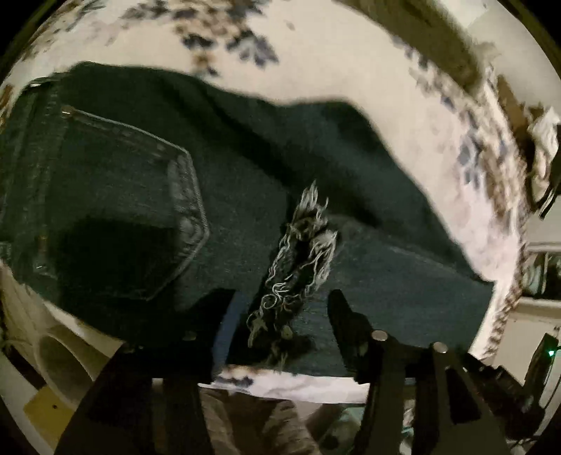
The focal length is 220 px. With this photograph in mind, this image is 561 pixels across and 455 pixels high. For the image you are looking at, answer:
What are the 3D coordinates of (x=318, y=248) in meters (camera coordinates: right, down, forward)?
(0.023, 0.007, 0.130)

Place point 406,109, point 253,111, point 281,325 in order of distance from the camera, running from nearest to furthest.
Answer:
point 253,111, point 281,325, point 406,109

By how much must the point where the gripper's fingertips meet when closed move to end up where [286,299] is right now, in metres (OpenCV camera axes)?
(0.003, 0.005, 0.001)

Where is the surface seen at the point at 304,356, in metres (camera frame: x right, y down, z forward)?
(0.017, 0.089, 0.141)

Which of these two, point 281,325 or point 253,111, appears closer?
point 253,111

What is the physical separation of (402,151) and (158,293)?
0.21 m

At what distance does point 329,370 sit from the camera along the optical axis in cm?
14.8

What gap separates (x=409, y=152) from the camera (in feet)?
0.52

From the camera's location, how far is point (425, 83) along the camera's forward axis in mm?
165

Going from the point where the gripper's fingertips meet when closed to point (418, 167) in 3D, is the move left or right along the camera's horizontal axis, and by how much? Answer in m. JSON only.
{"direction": "right", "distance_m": 0.127}

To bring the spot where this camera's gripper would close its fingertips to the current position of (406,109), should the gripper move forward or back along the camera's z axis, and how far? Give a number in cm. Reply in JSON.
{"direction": "forward", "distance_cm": 2.6}

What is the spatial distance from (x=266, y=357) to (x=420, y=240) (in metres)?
0.16

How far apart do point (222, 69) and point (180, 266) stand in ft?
0.45

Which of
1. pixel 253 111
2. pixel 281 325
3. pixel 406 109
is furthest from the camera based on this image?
pixel 406 109

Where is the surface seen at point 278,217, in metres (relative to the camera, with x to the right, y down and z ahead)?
(-0.002, -0.012, 0.129)

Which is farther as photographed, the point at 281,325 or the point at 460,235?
the point at 460,235

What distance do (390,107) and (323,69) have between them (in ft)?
0.23

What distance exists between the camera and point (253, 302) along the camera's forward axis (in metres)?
0.13

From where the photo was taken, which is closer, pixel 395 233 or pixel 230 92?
pixel 230 92

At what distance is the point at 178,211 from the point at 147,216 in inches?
0.70

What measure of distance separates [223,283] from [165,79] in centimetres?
13.3

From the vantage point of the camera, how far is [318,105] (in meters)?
0.13

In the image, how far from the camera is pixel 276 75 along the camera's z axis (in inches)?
4.87

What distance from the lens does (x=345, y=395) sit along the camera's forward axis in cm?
17.8

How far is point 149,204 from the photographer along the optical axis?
0.324ft

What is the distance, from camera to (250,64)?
11.8 centimetres

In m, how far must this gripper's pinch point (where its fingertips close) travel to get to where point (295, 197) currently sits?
0.06
